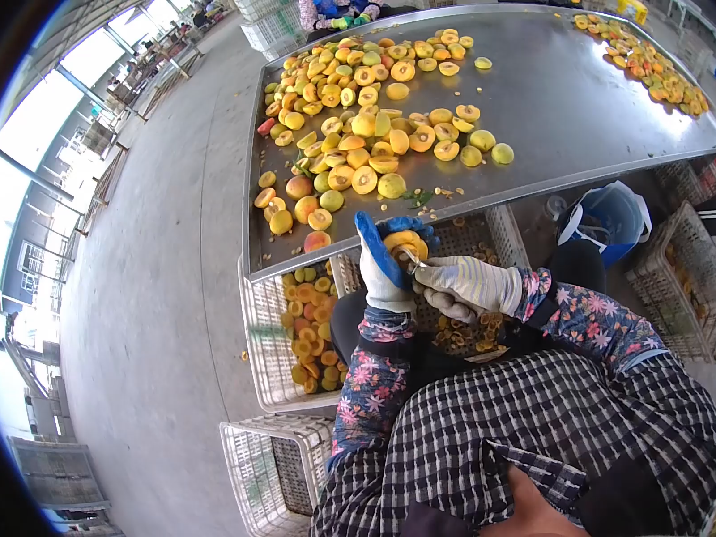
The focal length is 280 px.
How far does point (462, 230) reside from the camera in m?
0.974

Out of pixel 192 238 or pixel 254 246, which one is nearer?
pixel 254 246

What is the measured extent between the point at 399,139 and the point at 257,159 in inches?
19.76

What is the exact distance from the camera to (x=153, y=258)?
179.9cm

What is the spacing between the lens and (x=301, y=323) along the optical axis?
1.046 metres

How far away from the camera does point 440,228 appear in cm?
102.2

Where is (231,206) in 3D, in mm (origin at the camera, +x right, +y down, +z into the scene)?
(-743, -360, 1464)

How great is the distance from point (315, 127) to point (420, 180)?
44.8 centimetres

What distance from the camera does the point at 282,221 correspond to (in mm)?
676

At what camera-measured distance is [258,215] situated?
0.741m

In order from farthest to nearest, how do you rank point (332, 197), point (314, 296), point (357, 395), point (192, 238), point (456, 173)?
point (192, 238), point (314, 296), point (332, 197), point (456, 173), point (357, 395)

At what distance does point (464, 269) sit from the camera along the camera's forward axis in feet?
1.034

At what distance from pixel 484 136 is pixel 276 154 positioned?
0.651 metres

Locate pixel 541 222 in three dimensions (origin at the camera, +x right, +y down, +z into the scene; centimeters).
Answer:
(62.9, -16.6, 79.7)

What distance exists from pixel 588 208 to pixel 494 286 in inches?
32.97

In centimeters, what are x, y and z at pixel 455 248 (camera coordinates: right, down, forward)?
(35.4, -7.6, 96.8)

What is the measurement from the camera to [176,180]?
2.025m

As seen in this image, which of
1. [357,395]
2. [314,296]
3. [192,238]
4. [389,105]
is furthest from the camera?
[192,238]

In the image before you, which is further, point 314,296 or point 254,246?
point 314,296

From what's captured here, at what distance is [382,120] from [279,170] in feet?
1.200

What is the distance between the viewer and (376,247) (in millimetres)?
356

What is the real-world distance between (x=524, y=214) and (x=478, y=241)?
0.216 meters
